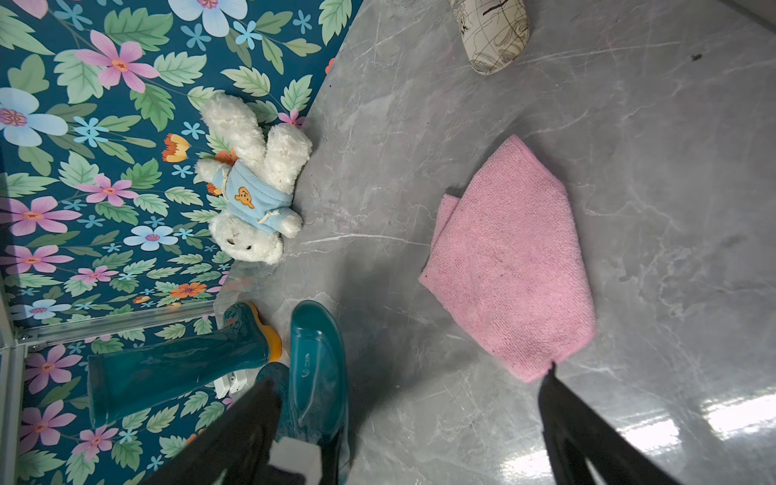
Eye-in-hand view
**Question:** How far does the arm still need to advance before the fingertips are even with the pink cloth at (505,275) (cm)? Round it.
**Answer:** 15

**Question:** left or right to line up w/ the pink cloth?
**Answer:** right

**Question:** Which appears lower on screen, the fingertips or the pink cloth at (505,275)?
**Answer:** the fingertips

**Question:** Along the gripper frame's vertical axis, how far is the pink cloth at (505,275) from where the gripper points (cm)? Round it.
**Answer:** 6 down

